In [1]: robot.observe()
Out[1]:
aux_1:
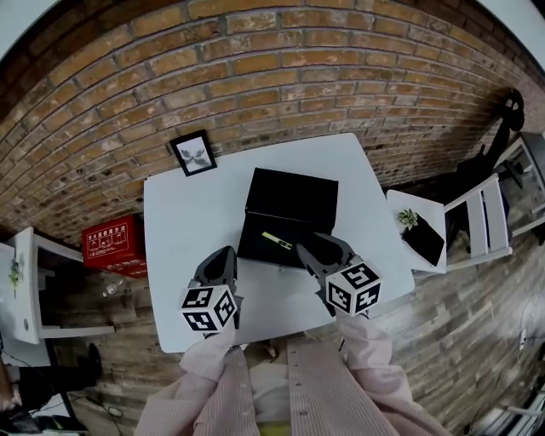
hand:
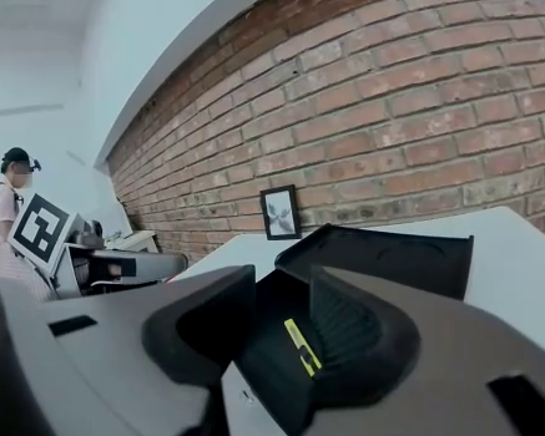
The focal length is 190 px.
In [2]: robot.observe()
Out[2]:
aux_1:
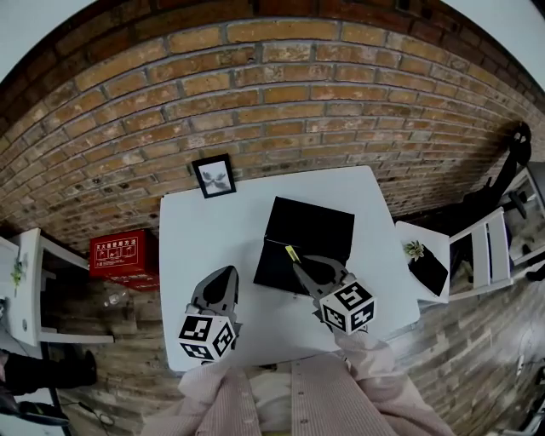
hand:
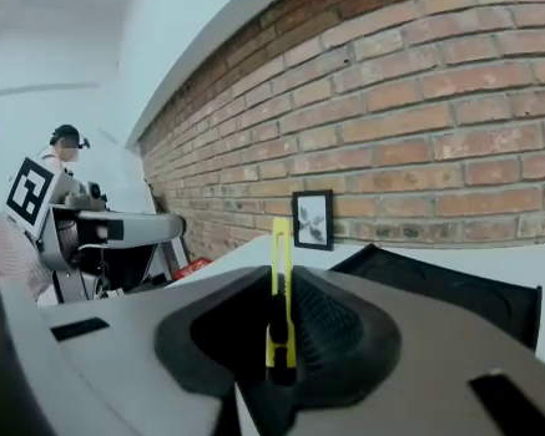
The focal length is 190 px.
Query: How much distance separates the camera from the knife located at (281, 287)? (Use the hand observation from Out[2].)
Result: It's about 4.5 in away.
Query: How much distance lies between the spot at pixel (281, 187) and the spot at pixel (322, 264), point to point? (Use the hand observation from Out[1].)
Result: Estimated: 12.2 in.
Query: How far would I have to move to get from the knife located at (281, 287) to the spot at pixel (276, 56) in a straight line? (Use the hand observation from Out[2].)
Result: approx 22.4 in
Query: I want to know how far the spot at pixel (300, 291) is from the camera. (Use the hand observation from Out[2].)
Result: It's roughly 4.1 in from the lens.
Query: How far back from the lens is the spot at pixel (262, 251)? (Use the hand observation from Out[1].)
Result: The depth is 20.9 in.
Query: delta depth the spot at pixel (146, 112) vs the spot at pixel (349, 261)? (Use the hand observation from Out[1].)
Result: About 22.3 in.
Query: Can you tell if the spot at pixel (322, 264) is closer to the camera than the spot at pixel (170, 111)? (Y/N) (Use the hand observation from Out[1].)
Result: Y
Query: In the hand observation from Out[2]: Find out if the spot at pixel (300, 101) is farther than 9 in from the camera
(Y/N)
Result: Y
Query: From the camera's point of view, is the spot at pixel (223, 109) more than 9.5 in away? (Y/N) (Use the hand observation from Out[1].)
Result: Y
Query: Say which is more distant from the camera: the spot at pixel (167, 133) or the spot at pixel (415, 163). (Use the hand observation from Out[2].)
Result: The spot at pixel (167, 133) is farther.
